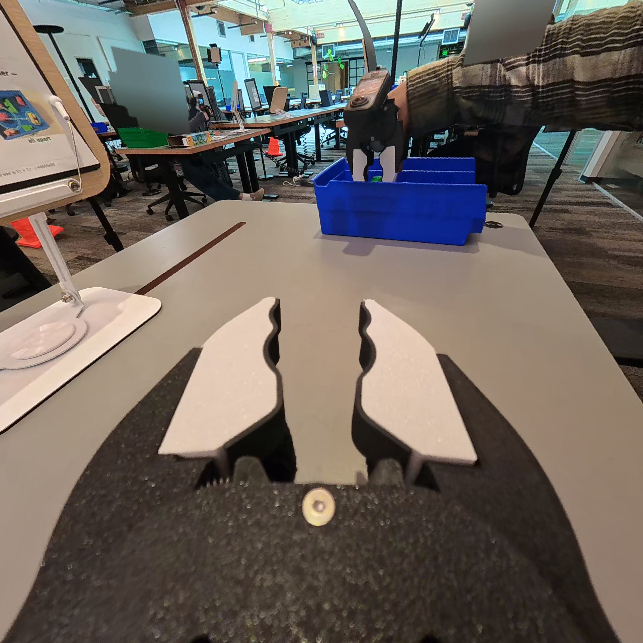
Q: Along the viewing direction, how far away is the tilted picture board located at (x=42, y=115)? (Unit: inches)
A: 10.8in
Q: Of the grey table located at (x=417, y=313) and the spot at pixel (x=523, y=376), which lies nearer to the camera?
A: the spot at pixel (x=523, y=376)
Q: The spot at pixel (x=353, y=102) nearer to the lens than the blue bin located at (x=400, y=208)?
A: yes
Q: Quick one: the spot at pixel (x=498, y=171) nearer the lens than the spot at pixel (x=521, y=124)?
A: no
Q: which one closer to camera, the spot at pixel (x=129, y=142) or the spot at pixel (x=514, y=165)?
A: the spot at pixel (x=514, y=165)
